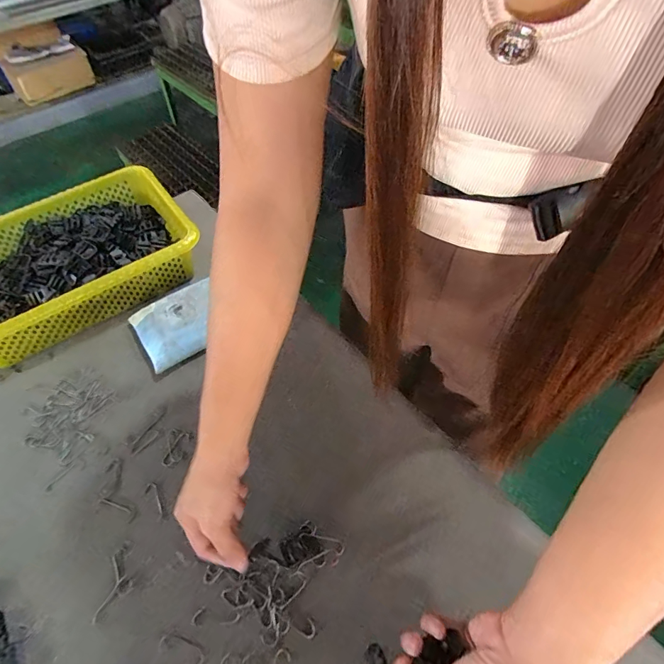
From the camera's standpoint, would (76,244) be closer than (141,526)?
No

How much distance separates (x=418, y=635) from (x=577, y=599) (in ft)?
0.387

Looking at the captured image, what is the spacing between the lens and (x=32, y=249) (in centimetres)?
59.1

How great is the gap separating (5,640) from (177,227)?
531 millimetres

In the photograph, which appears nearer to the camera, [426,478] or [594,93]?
[594,93]

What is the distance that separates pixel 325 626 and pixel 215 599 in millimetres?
106

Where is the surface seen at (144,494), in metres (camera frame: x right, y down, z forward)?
(-0.211, 0.181, 0.439)

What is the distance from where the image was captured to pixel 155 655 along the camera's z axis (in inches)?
14.16

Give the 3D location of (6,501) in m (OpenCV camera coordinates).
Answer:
(-0.365, 0.188, 0.422)

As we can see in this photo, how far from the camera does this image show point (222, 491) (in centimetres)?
34.9

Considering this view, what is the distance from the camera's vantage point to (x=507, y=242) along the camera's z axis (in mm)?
346

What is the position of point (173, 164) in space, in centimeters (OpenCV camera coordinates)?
(-61.3, -64.6, 149.3)

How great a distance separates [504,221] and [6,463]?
586mm

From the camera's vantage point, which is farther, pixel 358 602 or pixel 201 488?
pixel 358 602

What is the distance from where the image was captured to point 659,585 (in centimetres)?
23.9

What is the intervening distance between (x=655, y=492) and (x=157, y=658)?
1.338 feet

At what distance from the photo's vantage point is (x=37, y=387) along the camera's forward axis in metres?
0.510

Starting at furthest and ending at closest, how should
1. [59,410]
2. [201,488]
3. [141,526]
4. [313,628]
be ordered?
[59,410], [141,526], [313,628], [201,488]

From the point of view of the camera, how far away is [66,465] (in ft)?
1.481

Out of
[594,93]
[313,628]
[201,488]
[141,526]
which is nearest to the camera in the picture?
[594,93]

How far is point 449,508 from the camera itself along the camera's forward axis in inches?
17.35

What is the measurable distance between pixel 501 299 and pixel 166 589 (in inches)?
17.13

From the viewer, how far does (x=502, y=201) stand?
12.38 inches
